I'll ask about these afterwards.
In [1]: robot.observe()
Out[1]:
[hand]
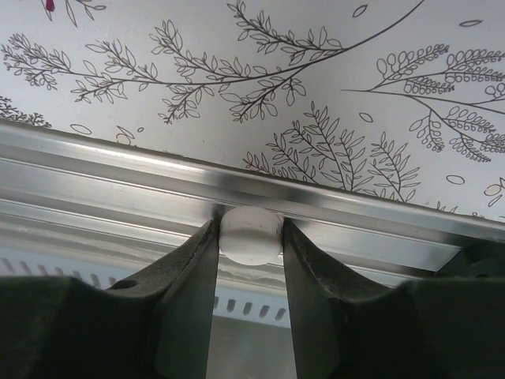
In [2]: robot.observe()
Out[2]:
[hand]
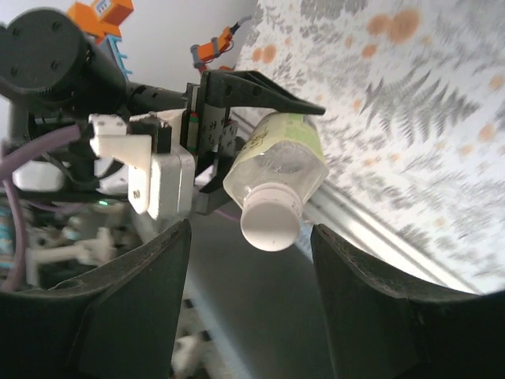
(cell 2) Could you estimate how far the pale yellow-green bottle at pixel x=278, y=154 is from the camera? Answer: around 17.9 cm
